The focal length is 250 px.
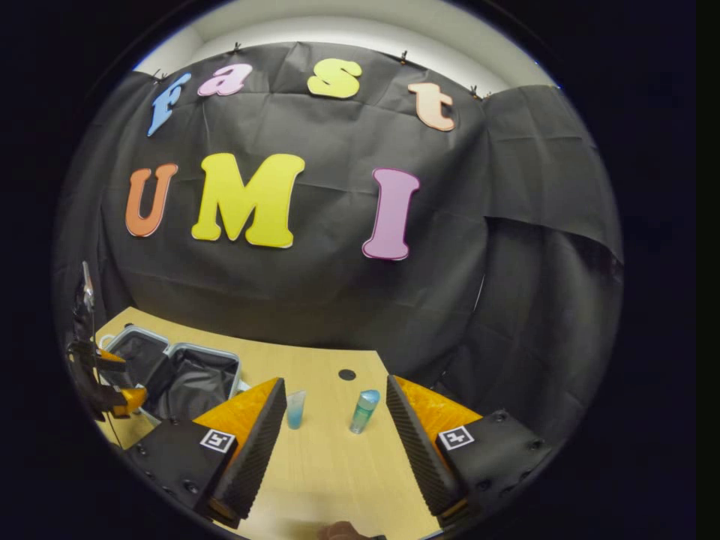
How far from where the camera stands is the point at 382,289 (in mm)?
826

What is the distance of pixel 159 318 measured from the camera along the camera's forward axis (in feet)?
2.319

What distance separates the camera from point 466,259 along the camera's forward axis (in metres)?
0.869

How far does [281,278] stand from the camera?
2.456 ft

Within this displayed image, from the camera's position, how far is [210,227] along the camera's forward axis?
68.5cm

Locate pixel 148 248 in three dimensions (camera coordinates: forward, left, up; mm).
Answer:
(653, 764, 116)

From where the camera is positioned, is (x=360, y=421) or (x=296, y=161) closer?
(x=360, y=421)

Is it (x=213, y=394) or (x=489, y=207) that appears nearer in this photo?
(x=213, y=394)

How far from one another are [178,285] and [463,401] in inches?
48.83

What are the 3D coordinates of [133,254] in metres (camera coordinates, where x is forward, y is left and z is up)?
(0.640, 0.848, 0.098)

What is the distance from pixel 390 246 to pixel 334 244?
7.02 inches

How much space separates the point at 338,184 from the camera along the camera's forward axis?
726 mm

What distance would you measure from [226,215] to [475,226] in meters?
0.878

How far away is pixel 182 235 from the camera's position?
0.674 metres

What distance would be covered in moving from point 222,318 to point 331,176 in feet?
2.140

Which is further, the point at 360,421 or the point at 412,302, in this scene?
the point at 412,302

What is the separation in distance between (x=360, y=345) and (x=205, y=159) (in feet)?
3.048

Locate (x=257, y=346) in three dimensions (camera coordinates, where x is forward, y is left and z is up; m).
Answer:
(0.738, 0.340, -0.288)

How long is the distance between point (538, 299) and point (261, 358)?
948mm

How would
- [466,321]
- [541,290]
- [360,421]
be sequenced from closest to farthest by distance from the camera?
[360,421]
[541,290]
[466,321]

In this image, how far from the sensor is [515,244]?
79.1cm

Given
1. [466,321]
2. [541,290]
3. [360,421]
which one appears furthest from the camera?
[466,321]

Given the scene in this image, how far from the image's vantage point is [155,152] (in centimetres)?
58.7
